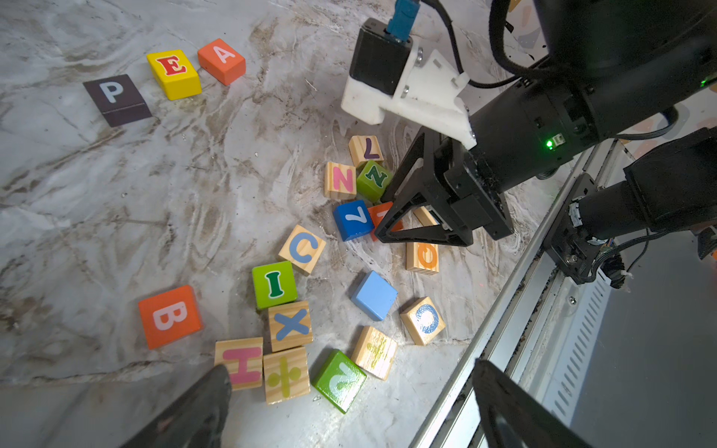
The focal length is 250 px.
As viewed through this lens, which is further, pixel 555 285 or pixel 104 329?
pixel 555 285

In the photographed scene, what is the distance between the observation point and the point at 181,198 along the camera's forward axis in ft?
0.66

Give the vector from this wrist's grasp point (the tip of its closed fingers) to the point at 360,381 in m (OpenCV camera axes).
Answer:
(0.005, 0.055, 0.095)

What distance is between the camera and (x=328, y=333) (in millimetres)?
207

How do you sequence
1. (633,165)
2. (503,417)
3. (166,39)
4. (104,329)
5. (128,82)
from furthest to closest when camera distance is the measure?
1. (633,165)
2. (166,39)
3. (128,82)
4. (104,329)
5. (503,417)

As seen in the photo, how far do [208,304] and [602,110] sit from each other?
0.871ft

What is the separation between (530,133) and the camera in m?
0.15

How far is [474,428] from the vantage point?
0.23 metres

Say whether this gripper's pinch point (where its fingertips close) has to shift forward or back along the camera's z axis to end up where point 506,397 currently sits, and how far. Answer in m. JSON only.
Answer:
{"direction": "back", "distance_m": 0.021}

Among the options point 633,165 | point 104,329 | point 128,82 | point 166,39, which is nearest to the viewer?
point 104,329

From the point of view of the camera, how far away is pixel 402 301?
0.789ft

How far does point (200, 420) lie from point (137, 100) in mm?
232

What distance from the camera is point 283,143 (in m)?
0.25

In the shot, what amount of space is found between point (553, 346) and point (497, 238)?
0.21 meters

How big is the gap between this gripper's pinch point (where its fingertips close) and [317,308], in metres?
0.12

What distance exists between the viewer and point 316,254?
0.690ft

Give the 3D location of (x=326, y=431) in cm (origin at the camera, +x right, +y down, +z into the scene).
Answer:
(-2.0, 13.6, 18.5)

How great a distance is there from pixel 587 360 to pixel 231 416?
38.7cm

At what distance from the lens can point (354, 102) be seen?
166mm

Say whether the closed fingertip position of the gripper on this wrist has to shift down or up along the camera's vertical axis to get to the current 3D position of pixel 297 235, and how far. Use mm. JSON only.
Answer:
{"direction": "up", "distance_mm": 48}

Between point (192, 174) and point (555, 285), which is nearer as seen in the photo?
point (192, 174)

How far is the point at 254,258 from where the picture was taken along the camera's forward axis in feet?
0.68

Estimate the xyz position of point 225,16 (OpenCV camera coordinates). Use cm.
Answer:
(-14.1, -22.2, 27.5)

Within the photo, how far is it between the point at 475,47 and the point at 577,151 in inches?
15.90

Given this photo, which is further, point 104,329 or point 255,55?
point 255,55

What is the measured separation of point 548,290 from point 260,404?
350 millimetres

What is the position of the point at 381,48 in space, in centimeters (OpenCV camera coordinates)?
(1.6, -9.9, 14.4)
